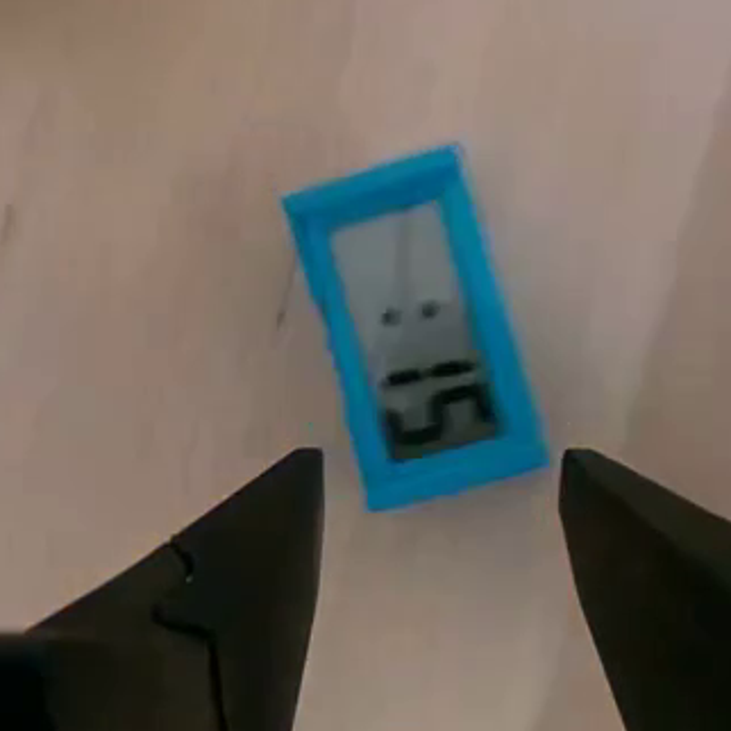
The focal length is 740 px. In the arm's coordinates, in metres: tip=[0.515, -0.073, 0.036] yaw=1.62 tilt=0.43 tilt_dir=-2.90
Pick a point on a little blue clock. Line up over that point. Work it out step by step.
Little blue clock: pixel (414, 359)
Spot straight below the gripper: (453, 464)
Offset right in the picture ≈ -0.007 m
Offset up in the picture ≈ 0.018 m
Picture right, in the arm's axes = (cos(yaw), sin(yaw)) = (cos(1.62), sin(1.62)) = (-0.049, 0.999)
Picture up, in the arm's axes = (-sin(yaw), cos(yaw)) = (-0.999, -0.049)
Move = offset right × picture right + offset up × picture up = -0.007 × (-0.049, 0.999) + 0.018 × (-0.999, -0.049) = (-0.018, -0.008) m
Target = tip + move = (0.515, -0.073) + (-0.018, -0.008) = (0.497, -0.081) m
Distance to move = √((-0.018)² + (-0.008)²) = 0.01970 m
Already lined up (within 0.02 m)? 0.01970 < 0.02, so yes
